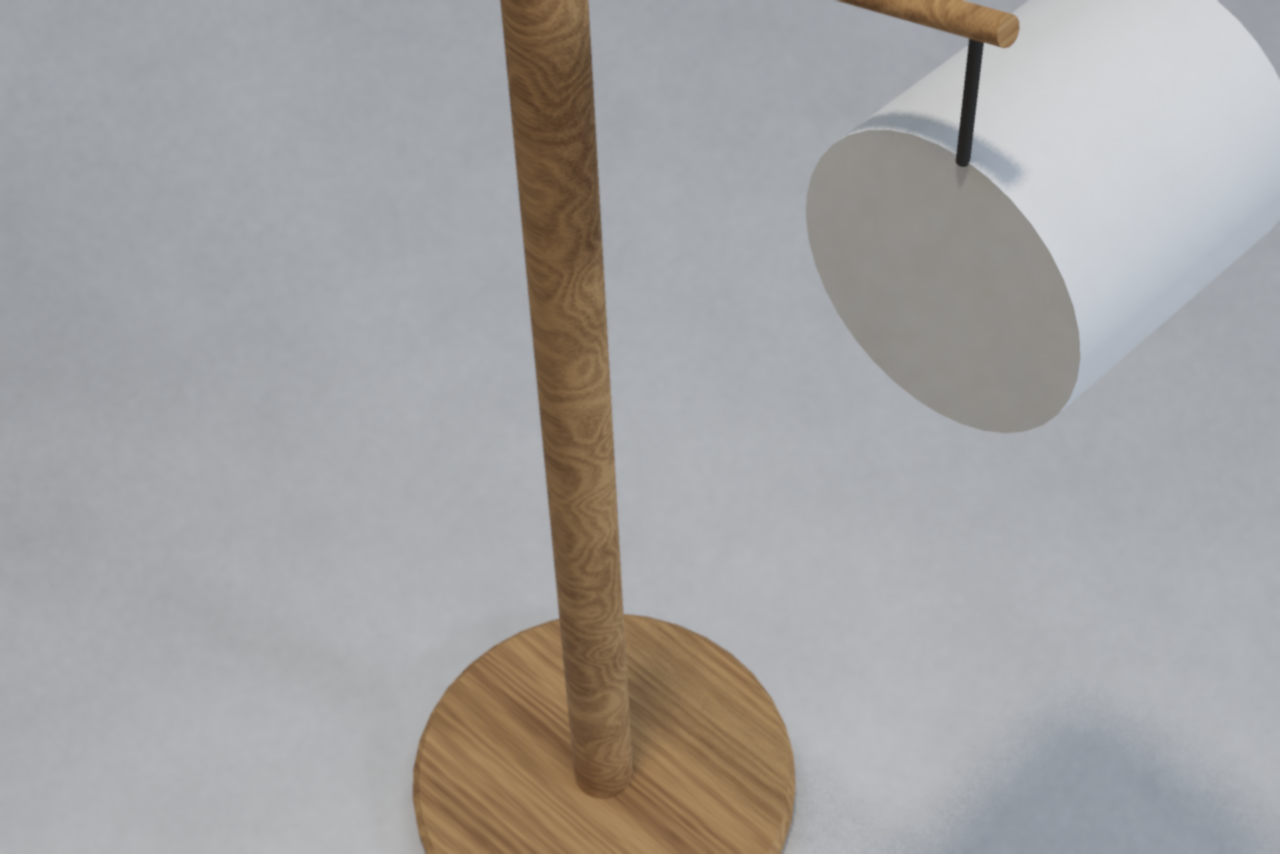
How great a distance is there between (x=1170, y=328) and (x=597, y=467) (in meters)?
0.424

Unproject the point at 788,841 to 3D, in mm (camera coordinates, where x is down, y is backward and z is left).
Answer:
(166, -1045, -59)

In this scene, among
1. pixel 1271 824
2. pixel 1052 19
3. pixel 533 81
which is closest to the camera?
pixel 1052 19

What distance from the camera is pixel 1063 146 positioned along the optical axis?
614 millimetres

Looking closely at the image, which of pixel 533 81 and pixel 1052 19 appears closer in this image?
pixel 1052 19

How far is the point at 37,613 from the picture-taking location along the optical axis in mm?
1116

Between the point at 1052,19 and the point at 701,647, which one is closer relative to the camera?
the point at 1052,19

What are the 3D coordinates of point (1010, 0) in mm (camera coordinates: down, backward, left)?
(-215, -1315, -187)

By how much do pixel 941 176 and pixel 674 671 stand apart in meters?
0.490

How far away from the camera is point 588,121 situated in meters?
0.727

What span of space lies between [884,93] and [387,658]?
390 millimetres

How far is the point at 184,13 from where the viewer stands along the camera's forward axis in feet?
4.343

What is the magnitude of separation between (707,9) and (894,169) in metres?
0.705

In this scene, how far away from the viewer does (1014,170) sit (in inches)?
23.90

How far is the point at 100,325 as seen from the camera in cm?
120.7

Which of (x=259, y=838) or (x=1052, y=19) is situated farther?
(x=259, y=838)

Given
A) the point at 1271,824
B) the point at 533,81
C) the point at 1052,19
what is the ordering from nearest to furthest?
the point at 1052,19 < the point at 533,81 < the point at 1271,824

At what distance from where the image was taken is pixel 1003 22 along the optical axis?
56.3 cm

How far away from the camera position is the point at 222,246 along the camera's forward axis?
1233mm

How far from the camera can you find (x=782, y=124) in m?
1.269

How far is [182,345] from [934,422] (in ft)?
1.132

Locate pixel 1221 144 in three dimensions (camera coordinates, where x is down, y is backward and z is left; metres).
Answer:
(-0.069, -0.636, -0.142)

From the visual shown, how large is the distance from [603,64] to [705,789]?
414mm
